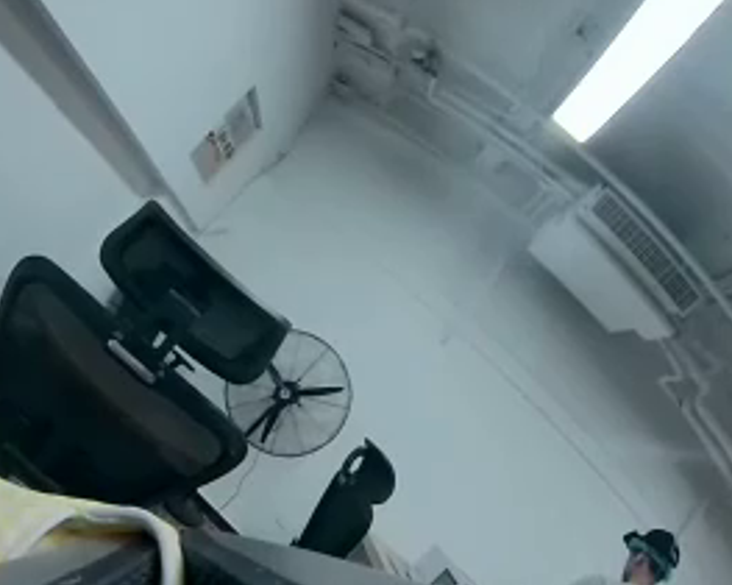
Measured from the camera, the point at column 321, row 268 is 10.1 ft away.
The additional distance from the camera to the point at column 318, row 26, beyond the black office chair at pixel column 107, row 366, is 6.2 ft.
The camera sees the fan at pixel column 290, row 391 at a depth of 8.4 ft.
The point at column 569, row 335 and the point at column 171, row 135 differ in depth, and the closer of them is the point at column 171, row 135.
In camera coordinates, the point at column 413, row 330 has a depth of 10.2 ft.
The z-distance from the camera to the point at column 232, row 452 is 2.2 ft.
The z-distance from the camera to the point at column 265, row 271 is 9.8 ft.
